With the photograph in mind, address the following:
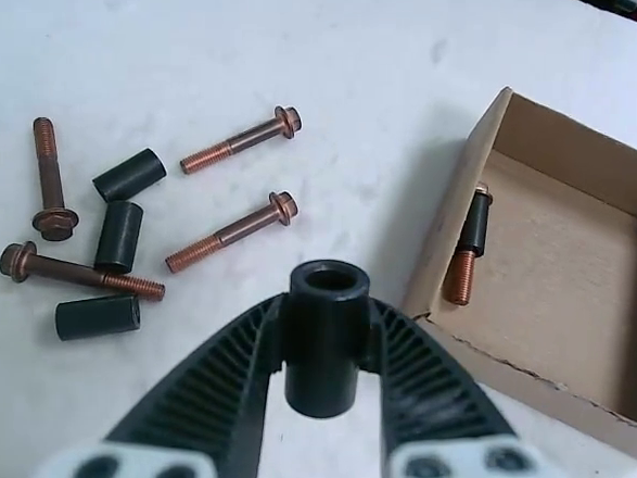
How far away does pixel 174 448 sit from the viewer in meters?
0.08

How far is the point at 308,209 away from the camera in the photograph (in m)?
0.29

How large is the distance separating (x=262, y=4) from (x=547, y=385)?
324 millimetres

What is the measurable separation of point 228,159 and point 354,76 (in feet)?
0.39

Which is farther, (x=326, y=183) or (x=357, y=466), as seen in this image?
(x=326, y=183)

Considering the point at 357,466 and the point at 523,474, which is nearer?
the point at 523,474

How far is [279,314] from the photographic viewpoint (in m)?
0.13

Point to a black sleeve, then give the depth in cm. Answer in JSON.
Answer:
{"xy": [327, 357], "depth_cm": 12.6}

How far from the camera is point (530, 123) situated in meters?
0.30

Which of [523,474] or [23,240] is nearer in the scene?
[523,474]

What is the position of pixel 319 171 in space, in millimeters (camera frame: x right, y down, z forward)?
(1, -43, 309)

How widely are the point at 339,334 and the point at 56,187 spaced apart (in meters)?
0.21

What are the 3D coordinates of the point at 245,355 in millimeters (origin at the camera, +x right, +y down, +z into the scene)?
(-16, 26, 109)

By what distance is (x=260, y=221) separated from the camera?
272 mm

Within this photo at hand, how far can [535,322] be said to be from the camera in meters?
0.29

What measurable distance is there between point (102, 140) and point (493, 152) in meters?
0.25

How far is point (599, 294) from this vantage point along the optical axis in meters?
0.30

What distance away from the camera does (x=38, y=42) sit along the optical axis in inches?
12.70
